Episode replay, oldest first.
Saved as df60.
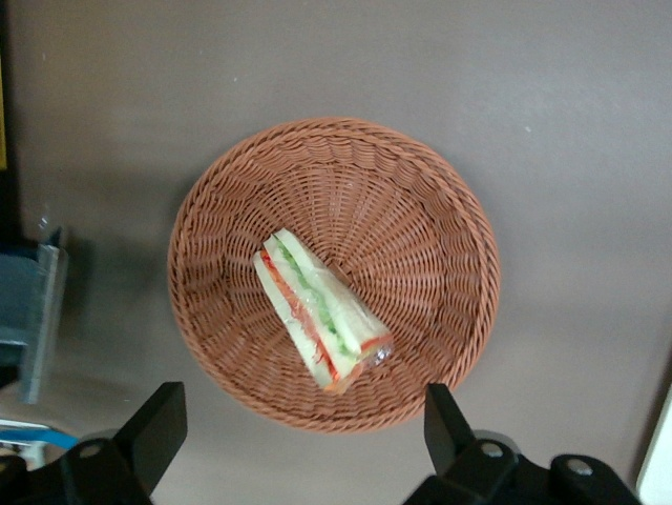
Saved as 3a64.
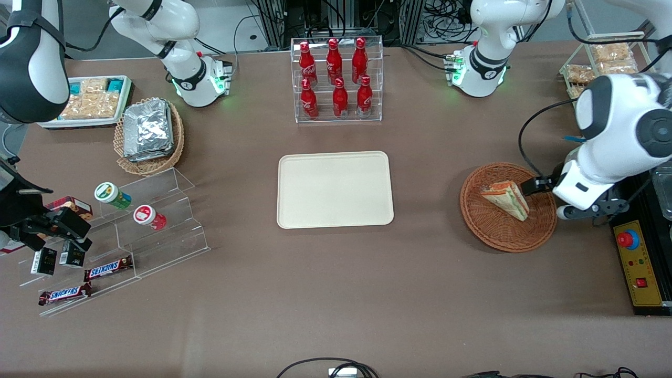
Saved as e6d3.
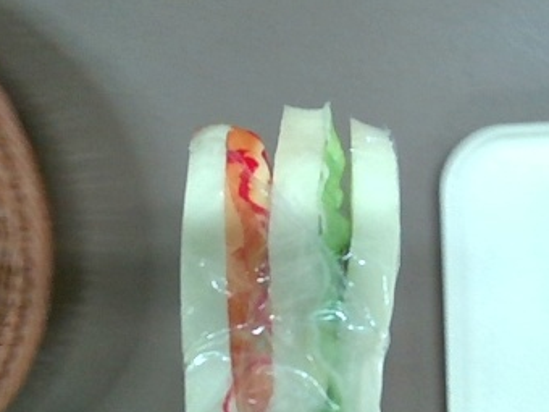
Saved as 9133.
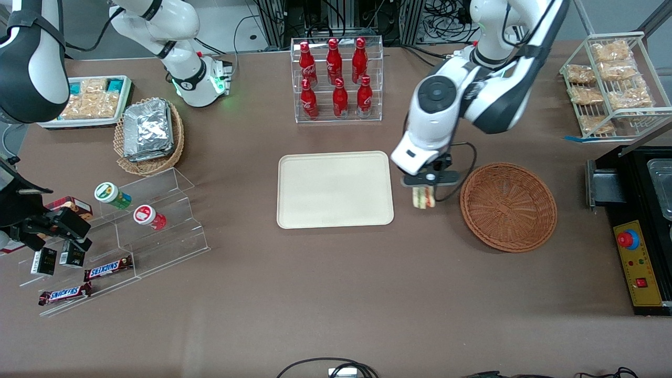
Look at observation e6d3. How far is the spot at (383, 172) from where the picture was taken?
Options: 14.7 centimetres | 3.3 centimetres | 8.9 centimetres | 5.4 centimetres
14.7 centimetres

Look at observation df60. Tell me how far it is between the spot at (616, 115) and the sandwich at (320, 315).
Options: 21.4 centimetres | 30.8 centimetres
30.8 centimetres

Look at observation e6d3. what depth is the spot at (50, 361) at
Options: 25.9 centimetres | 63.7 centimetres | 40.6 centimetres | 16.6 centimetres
40.6 centimetres

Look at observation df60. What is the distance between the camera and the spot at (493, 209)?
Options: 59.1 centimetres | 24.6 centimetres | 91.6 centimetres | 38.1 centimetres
38.1 centimetres

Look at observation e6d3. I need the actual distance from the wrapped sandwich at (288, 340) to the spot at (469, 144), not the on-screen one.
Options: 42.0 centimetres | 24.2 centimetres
24.2 centimetres

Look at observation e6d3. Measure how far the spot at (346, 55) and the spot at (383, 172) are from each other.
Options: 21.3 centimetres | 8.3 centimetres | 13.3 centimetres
21.3 centimetres

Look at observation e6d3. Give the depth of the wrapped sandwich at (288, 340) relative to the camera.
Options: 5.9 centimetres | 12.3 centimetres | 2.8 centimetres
12.3 centimetres

